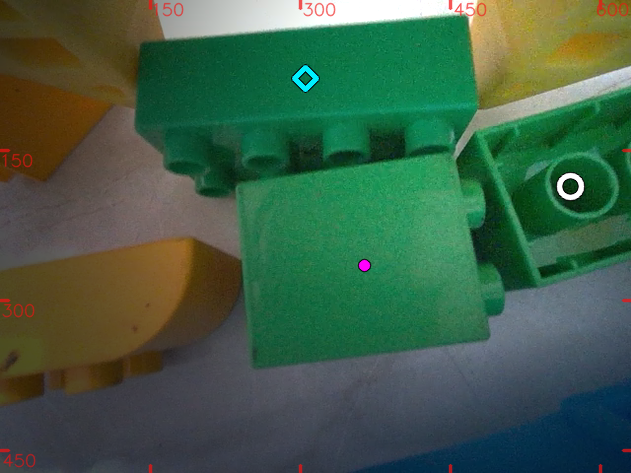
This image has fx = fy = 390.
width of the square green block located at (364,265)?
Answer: 0.038 metres
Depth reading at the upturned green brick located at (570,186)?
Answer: 0.079 metres
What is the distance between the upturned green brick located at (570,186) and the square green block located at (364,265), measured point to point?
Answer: 0.049 metres
